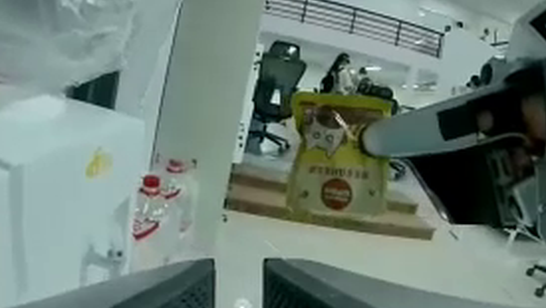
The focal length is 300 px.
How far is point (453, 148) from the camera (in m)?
0.17
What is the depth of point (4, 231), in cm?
16.3
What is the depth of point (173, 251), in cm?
132.9
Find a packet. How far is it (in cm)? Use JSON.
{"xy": [338, 161], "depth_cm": 21.7}
